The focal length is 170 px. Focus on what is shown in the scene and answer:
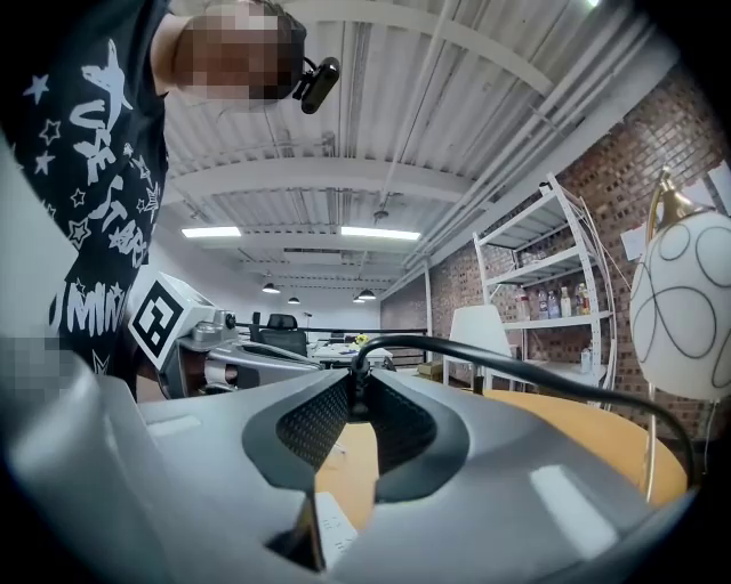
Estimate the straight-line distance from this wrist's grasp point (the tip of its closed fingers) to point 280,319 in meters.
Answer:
1.77

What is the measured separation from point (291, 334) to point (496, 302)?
92.68 inches

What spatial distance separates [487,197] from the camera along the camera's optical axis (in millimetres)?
1624

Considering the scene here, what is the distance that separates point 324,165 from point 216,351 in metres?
1.98

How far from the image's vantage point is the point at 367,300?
461.5 cm

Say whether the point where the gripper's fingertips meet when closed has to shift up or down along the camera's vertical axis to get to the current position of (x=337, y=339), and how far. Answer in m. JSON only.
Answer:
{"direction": "down", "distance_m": 0.801}

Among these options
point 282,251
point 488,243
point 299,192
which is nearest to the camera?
point 488,243

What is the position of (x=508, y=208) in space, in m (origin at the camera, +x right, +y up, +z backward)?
(1.684, 0.924, -1.552)

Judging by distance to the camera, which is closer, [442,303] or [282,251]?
[442,303]

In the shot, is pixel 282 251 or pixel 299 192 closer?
pixel 299 192

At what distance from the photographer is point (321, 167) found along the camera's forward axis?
1547 mm

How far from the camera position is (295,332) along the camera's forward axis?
1.65 meters

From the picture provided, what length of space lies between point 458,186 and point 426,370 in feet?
8.79

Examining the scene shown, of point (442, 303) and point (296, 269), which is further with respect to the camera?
point (296, 269)

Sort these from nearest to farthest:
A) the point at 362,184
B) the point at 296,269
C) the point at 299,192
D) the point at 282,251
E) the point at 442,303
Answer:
the point at 362,184
the point at 299,192
the point at 442,303
the point at 282,251
the point at 296,269

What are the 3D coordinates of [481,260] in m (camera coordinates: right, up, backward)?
(1.104, 0.250, -1.434)

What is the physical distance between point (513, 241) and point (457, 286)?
134.6 cm

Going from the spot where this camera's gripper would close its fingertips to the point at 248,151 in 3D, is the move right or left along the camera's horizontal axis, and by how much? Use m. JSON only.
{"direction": "left", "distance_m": 1.277}

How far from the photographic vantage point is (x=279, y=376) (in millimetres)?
128

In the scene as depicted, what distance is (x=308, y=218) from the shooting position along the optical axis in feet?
8.93

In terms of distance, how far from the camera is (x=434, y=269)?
331.6 centimetres

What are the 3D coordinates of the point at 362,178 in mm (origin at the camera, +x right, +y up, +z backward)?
(-22, 1107, -1578)

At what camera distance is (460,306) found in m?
2.50

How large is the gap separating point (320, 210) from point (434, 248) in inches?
89.82

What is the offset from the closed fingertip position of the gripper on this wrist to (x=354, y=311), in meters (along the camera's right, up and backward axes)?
(-0.268, -0.626, -4.495)

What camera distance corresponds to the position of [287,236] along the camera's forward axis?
3086 millimetres

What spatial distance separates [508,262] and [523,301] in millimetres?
753
